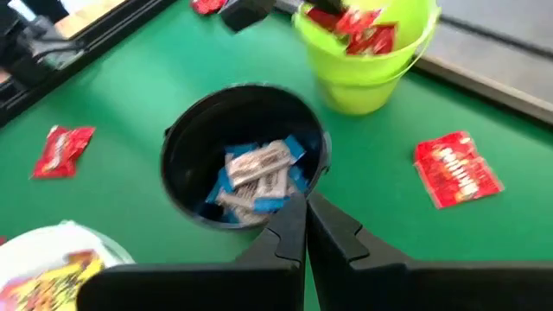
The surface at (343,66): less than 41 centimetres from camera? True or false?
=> True.
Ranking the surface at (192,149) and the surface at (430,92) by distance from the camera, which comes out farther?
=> The surface at (430,92).
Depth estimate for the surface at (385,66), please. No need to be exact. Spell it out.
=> Twenty-eight centimetres.
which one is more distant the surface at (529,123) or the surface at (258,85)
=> The surface at (529,123).
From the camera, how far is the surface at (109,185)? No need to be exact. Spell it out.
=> Thirty-eight centimetres.
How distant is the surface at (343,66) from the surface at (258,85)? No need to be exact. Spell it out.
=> Nine centimetres.
